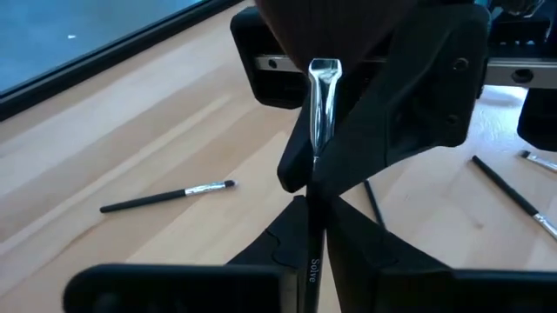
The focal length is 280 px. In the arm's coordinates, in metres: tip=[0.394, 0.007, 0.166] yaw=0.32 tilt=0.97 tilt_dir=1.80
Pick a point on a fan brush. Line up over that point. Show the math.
Fan brush: at (318, 130)
Spot straight below the gripper: (307, 208)
Error right in the picture ≈ -0.001 m
Error up in the picture ≈ 0.016 m
Picture right, in the arm's axes = (cos(yaw), sin(yaw)) = (cos(0.32), sin(0.32)) = (0.949, 0.315)
Picture up, in the arm's axes = (-sin(yaw), cos(yaw)) = (-0.315, 0.949)
Move = error right × picture right + error up × picture up = -0.001 × (0.949, 0.315) + 0.016 × (-0.315, 0.949) = (-0.006, 0.015) m
Goal = tip + move = (0.394, 0.007) + (-0.006, 0.015) = (0.388, 0.022) m
Length of the move = √((-0.006)² + 0.015²) = 0.016 m
Already lined up (within 0.02 m)? 0.016 < 0.02, so yes
